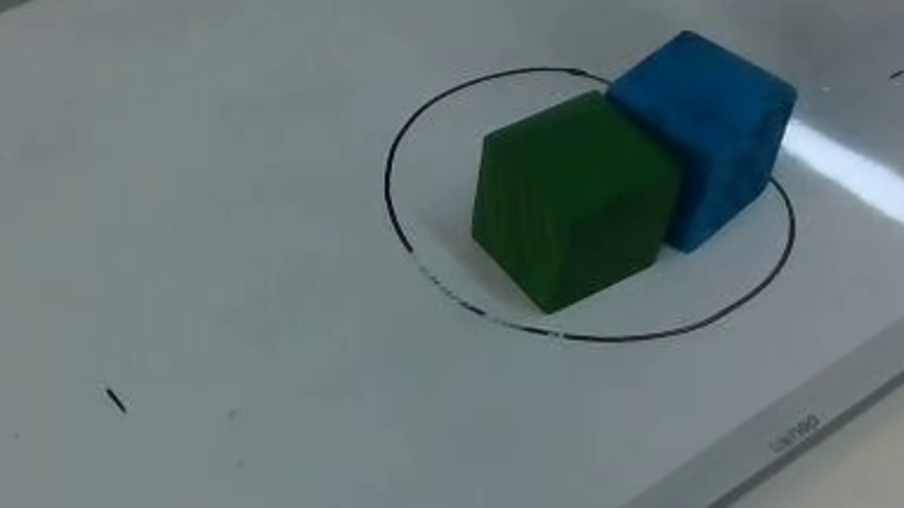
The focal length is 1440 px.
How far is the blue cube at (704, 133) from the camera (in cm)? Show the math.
Real span ≈ 6.7 cm
Edges: (643, 60), (756, 196)
Span in the image = √((756 − 643)² + (196 − 60)²) = 177 px
Distance from the camera = focal length × real span ÷ span in the image = 1440 × 6.7 ÷ 177 = 54.5 cm
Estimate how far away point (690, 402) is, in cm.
49.3
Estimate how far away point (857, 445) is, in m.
0.483
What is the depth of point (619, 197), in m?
0.487
